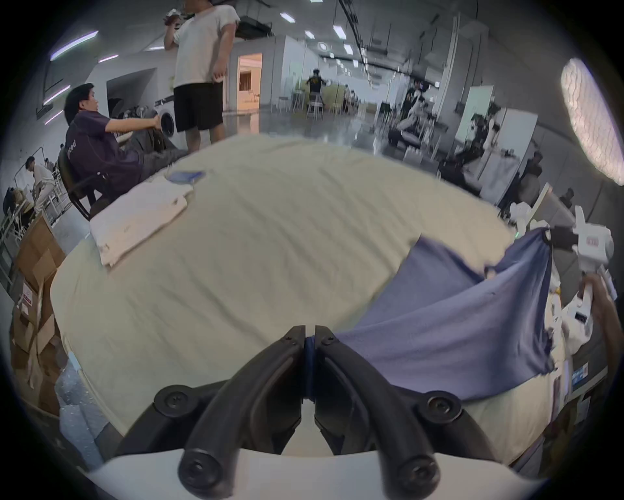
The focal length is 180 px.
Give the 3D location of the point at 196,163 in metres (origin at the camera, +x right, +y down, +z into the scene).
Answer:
(-0.416, -0.312, 0.531)

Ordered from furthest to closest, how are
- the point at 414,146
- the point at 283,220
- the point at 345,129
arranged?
1. the point at 345,129
2. the point at 414,146
3. the point at 283,220

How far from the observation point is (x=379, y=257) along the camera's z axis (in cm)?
32.4

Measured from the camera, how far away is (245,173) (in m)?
0.484

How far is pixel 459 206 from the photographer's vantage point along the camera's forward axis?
57.6 centimetres

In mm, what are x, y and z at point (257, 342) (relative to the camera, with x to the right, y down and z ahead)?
(-67, 114, 203)

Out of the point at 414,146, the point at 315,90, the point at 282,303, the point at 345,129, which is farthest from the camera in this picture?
the point at 315,90

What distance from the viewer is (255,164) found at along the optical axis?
53.4 cm

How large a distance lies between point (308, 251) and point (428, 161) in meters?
3.715

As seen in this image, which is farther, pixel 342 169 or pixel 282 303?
pixel 342 169

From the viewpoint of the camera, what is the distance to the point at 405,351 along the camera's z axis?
0.197 metres

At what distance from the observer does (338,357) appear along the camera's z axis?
74 mm

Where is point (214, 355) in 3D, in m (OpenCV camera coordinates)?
(-0.120, 0.128, 0.182)

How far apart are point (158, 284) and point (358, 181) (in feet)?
1.844

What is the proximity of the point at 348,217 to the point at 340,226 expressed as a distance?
3.8cm

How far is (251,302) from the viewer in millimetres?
238

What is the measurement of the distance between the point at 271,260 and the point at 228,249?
80 mm

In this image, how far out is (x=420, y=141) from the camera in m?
2.829

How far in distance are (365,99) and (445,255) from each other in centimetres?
644.3

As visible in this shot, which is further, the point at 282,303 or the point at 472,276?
the point at 472,276

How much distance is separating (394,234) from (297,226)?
20.9cm

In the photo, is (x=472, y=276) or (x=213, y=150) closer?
(x=472, y=276)

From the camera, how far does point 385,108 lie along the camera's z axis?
169.89 inches
